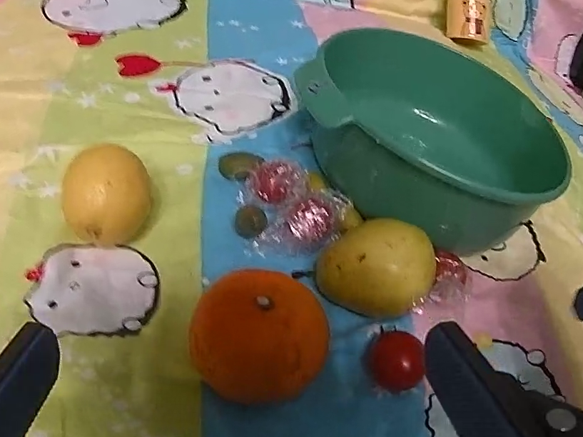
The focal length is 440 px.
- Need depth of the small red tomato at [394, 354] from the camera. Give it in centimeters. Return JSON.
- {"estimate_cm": 20}
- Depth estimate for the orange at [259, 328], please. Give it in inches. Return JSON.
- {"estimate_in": 7}
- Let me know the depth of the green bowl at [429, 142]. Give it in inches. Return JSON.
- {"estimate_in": 15}
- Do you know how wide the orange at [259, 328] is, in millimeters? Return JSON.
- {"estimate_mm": 61}
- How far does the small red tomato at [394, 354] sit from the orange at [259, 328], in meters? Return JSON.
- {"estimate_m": 0.08}
